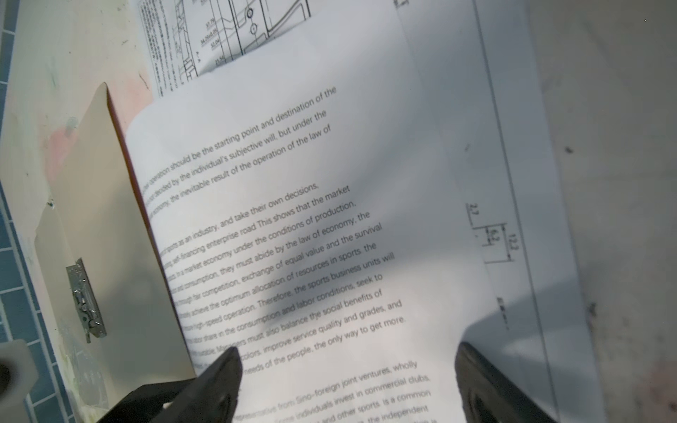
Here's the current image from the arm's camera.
Estimate the distance from the camera to the spot at <67, 298>.
Answer:
39.6cm
How much extra distance from the camera does the top text sheet at <330, 219> have compared with the spot at <520, 18>?
Answer:
4.3cm
Report the depth value at the spot at <171, 170>.
Answer:
15.1cm
Find which of the spot at <587, 14> and the spot at <288, 128> lies farther from the camera.
Answer:
the spot at <288, 128>
Find the depth of the spot at <315, 218>.
Answer:
11.8cm
